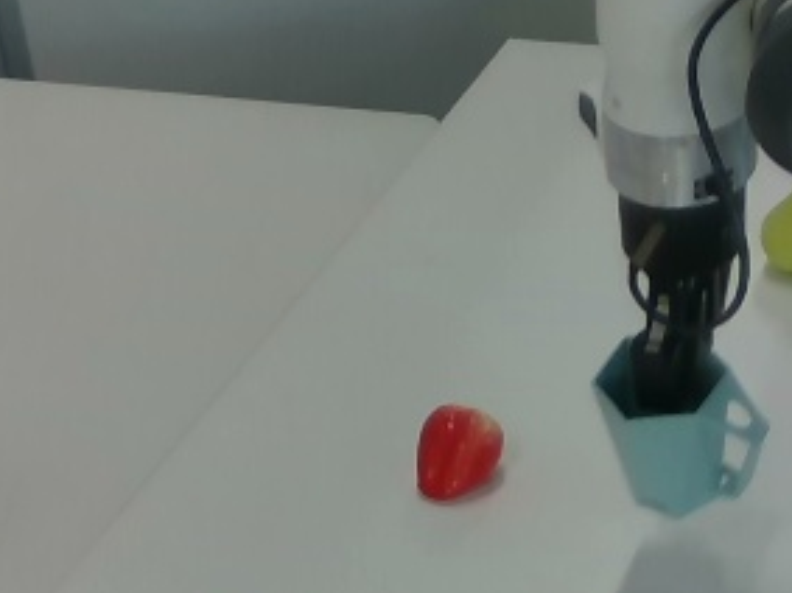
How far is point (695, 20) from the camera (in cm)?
88.5
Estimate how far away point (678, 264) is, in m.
1.001
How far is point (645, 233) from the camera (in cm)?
99.7
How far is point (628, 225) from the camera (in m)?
1.008
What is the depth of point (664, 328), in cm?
102.2
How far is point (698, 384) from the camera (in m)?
1.094
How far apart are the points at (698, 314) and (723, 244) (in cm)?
5.9
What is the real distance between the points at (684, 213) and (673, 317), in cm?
7.1
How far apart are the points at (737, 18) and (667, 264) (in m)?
0.159
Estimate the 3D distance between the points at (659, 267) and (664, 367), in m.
0.066
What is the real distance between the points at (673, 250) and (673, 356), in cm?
6.6
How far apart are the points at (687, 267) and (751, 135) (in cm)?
8.6
